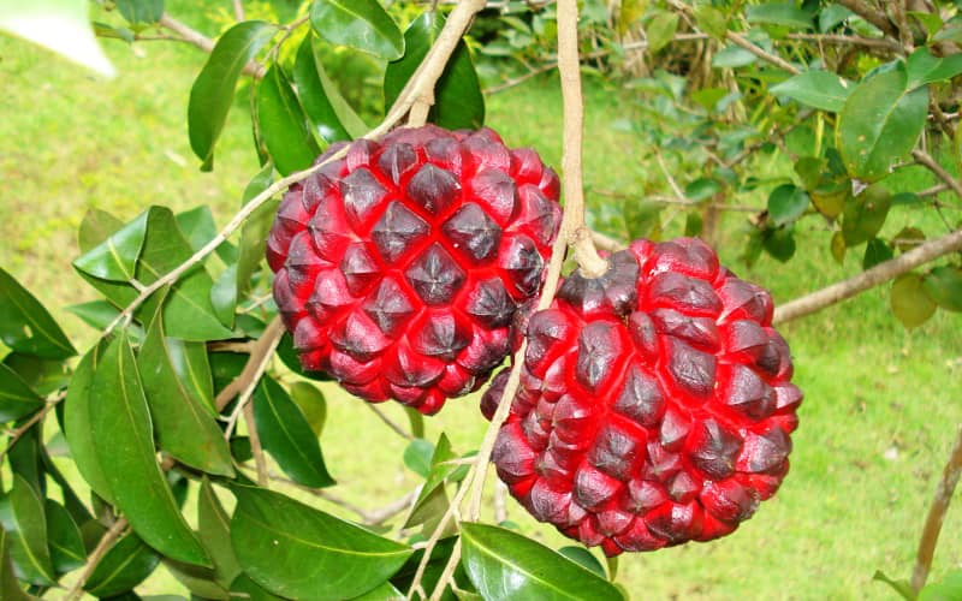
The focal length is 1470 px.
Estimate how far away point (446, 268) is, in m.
0.50
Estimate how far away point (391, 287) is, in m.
0.50
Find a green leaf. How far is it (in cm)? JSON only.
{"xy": [135, 456], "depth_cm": 54.7}
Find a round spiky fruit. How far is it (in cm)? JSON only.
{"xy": [648, 402], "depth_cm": 46.6}
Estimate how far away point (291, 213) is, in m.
0.53
